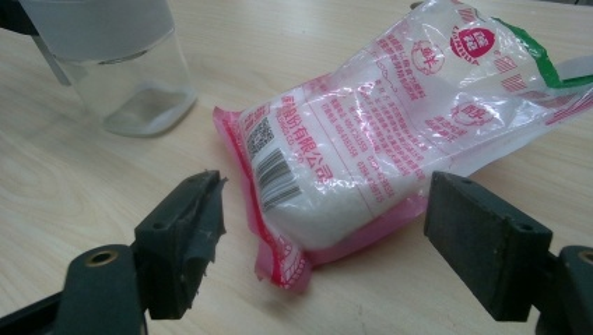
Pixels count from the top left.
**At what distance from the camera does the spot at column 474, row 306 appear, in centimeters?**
14.8 cm

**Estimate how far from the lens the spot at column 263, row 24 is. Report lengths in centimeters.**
40.0 cm

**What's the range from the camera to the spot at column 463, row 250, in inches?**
3.1 in

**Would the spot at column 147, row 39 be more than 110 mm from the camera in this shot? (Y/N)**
Y

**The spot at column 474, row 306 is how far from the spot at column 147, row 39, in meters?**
0.250 m

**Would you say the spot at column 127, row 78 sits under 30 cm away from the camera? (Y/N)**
Y

